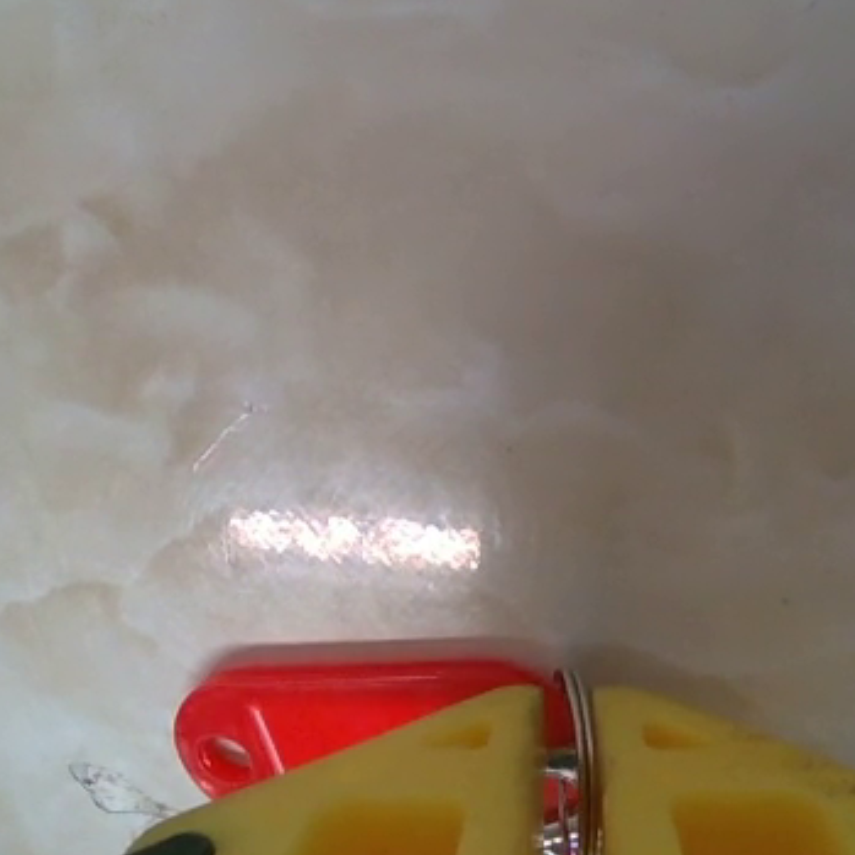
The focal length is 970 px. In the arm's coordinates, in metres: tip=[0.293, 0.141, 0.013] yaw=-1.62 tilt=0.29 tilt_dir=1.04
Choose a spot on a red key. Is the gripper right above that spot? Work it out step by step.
Red key: at (354, 714)
Going straight down, the gripper lands at: (583, 697)
Offset right in the image: about -0.025 m
Offset up in the image: about -0.005 m
Image right, in the arm's axes = (cos(yaw), sin(yaw)) = (cos(-1.62), sin(-1.62)) = (-0.049, -0.999)
Image up, in the arm's axes = (-sin(yaw), cos(yaw)) = (0.999, -0.049)
Move = offset right * image right + offset up * image up = -0.025 * (-0.049, -0.999) + (-0.005) * (0.999, -0.049) = (-0.004, 0.025) m
Goal = tip + move = (0.293, 0.141) + (-0.004, 0.025) = (0.289, 0.166) m
Length of the move = sqrt((-0.004)^2 + 0.025^2) = 0.025 m
Lined up (within 0.02 m)? 0.025 >= 0.02, so no
